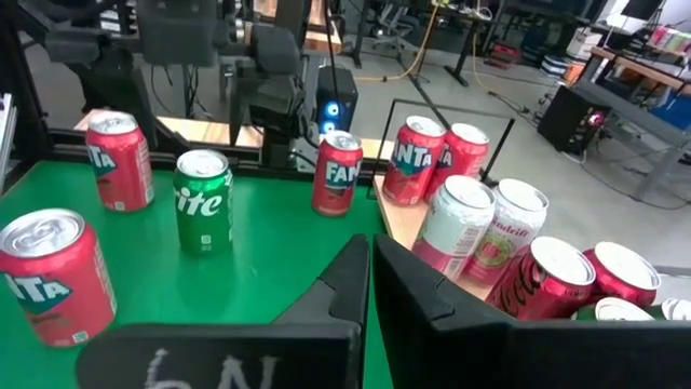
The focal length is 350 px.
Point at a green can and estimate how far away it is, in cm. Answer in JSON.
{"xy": [202, 182], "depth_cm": 37.6}
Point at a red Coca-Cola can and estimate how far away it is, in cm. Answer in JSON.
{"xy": [541, 291], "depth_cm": 29.0}
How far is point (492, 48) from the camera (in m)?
4.92
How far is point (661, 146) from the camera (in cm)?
299.8
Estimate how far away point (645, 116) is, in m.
2.73
